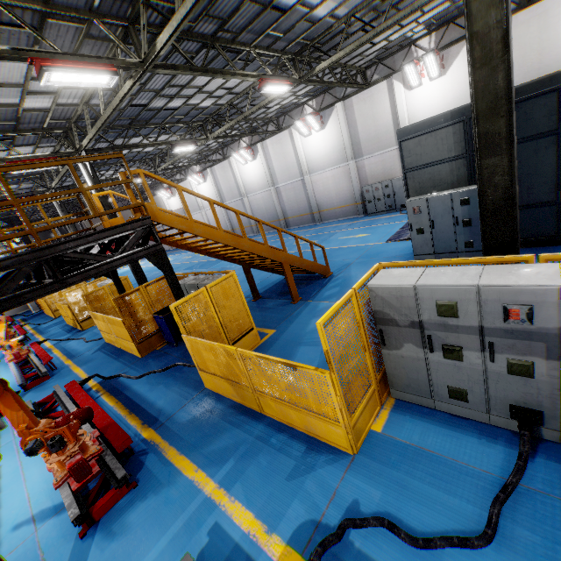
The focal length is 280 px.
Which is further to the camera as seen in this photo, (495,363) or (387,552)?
(495,363)

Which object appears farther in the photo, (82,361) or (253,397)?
(82,361)

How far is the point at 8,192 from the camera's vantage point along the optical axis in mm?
4508

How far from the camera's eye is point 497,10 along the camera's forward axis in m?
3.38

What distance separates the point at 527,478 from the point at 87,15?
12.1m

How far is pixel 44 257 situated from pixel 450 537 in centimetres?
689

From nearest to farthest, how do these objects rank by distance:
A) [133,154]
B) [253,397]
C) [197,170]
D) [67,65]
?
1. [253,397]
2. [67,65]
3. [133,154]
4. [197,170]

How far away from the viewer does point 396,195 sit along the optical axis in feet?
62.4

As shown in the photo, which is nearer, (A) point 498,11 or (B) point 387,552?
(B) point 387,552

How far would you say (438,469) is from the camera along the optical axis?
3646 mm

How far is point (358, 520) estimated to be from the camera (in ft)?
10.9

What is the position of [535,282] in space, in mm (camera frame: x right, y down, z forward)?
(2731, 23, 3008)

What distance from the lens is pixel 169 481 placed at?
15.4 feet

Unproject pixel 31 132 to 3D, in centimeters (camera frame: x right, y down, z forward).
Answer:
(-1040, -618, 1174)

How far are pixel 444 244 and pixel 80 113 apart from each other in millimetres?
14936

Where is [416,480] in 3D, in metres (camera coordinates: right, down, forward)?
(1.75, 2.57, 3.60)

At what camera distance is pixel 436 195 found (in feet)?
30.1

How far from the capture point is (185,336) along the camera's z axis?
631cm

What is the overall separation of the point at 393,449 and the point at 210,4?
11.4 meters

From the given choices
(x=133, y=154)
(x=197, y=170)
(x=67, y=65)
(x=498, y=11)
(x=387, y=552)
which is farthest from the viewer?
(x=197, y=170)

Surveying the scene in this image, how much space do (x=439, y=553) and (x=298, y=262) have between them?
26.7ft

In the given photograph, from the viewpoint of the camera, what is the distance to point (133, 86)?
28.0ft

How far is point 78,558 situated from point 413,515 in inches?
181
